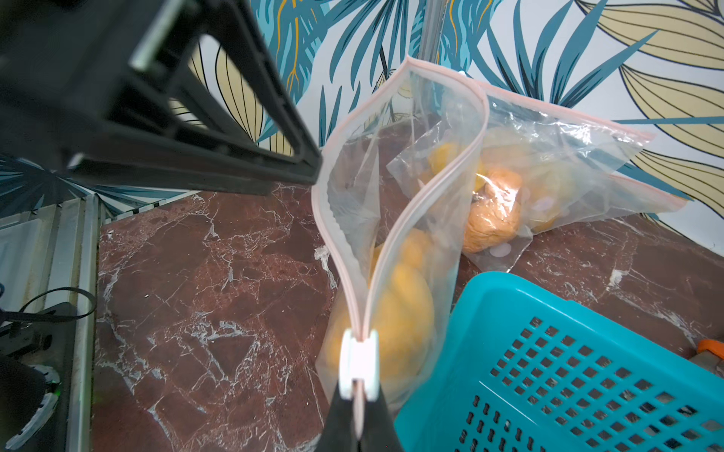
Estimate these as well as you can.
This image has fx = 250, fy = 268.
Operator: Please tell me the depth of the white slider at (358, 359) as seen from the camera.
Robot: About 0.086m.
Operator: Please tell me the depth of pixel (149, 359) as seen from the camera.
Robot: About 0.252m.
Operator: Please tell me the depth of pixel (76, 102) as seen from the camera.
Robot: About 0.051m.
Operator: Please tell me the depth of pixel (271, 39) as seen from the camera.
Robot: About 0.439m.
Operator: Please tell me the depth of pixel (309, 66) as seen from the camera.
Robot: About 0.500m.
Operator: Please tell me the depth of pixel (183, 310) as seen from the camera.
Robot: About 0.288m.
